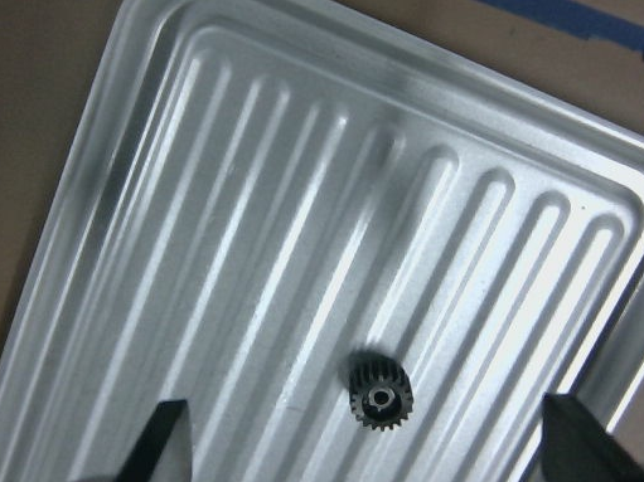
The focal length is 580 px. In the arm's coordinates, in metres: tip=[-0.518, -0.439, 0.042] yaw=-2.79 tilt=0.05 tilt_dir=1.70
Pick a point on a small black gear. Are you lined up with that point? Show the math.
Small black gear: at (382, 400)
Spot straight below the gripper: (355, 352)
Offset right in the image ≈ 0.008 m
Offset up in the image ≈ -0.015 m
Image right, in the arm's axes = (cos(yaw), sin(yaw)) = (cos(-2.79), sin(-2.79)) = (-0.939, -0.344)
Image up, in the arm's axes = (-sin(yaw), cos(yaw)) = (0.344, -0.939)
Move = offset right · image right + offset up · image up = 0.008 · (-0.939, -0.344) + (-0.015) · (0.344, -0.939) = (-0.013, 0.011) m
New position = tip + move = (-0.518, -0.439) + (-0.013, 0.011) = (-0.531, -0.428) m
Distance to move = √((-0.013)² + 0.011²) = 0.017 m
Lined up (within 0.02 m)? 0.017 < 0.02, so yes
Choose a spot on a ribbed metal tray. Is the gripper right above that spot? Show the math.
Ribbed metal tray: at (300, 188)
Spot straight below the gripper: (355, 352)
Offset right in the image ≈ -0.017 m
Offset up in the image ≈ 0.058 m
Image right, in the arm's axes = (cos(yaw), sin(yaw)) = (cos(-2.79), sin(-2.79)) = (-0.939, -0.344)
Image up, in the arm's axes = (-sin(yaw), cos(yaw)) = (0.344, -0.939)
Move = offset right · image right + offset up · image up = -0.017 · (-0.939, -0.344) + 0.058 · (0.344, -0.939) = (0.036, -0.049) m
New position = tip + move = (-0.518, -0.439) + (0.036, -0.049) = (-0.482, -0.488) m
Distance to move = √(0.036² + (-0.049)²) = 0.061 m
Lined up (within 0.02 m)? 0.061 ≥ 0.02, so no
